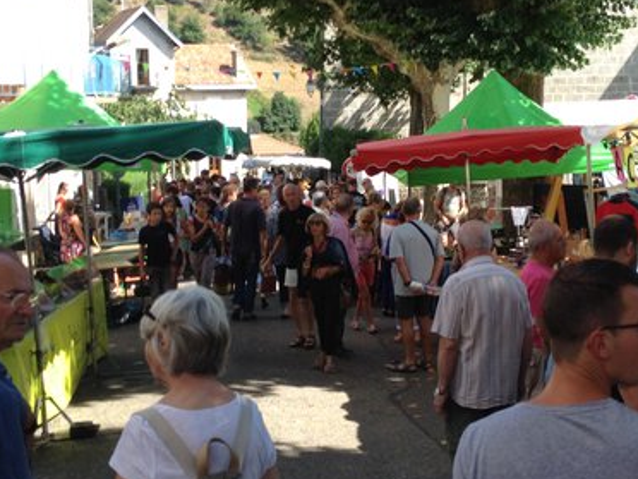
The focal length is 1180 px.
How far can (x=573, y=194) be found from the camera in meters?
14.5

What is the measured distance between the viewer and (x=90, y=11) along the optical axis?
31.4 m

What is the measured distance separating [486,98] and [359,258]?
2.69 m

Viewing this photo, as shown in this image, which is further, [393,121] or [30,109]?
[393,121]

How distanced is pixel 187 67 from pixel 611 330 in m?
77.6

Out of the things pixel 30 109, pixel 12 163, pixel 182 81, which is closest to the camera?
pixel 12 163

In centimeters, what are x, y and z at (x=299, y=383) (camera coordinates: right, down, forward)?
(-19, 138, 1122)

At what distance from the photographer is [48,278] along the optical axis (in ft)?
36.7

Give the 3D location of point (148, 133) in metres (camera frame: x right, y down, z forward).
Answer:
(-1.38, -0.86, 9.61)

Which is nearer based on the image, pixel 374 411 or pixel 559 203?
pixel 374 411

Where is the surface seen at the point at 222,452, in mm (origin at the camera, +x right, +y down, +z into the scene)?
(-244, 536, 2966)

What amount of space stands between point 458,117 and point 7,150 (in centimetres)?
561

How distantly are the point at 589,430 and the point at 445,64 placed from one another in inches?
833

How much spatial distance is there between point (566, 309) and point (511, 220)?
53.8 ft

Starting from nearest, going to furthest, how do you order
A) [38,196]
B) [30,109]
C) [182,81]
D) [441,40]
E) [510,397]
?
[510,397]
[30,109]
[441,40]
[38,196]
[182,81]

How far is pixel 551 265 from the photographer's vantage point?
21.0ft

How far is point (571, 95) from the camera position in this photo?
39543 mm

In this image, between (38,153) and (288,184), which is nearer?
(38,153)

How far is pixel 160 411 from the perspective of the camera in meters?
3.01

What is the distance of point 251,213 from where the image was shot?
50.0ft

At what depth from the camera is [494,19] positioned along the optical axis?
19.1 meters

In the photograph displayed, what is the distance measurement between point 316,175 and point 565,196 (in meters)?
34.8

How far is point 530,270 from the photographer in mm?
6452
